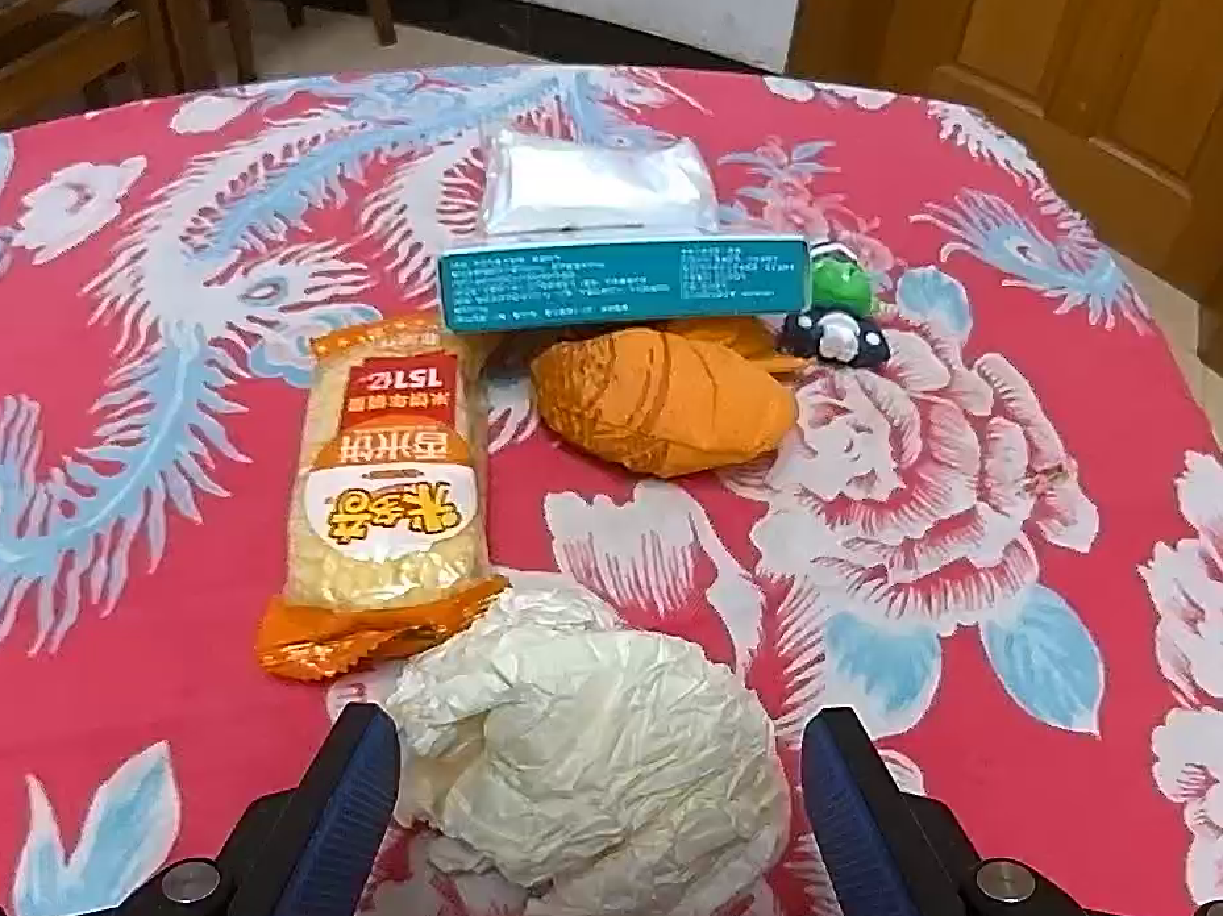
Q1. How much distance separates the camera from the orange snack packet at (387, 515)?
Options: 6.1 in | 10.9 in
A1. 6.1 in

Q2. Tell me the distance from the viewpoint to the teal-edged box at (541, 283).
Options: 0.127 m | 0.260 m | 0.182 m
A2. 0.182 m

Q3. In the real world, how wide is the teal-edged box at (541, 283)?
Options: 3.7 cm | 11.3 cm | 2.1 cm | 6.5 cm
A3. 2.1 cm

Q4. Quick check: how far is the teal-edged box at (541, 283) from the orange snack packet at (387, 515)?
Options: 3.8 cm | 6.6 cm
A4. 6.6 cm

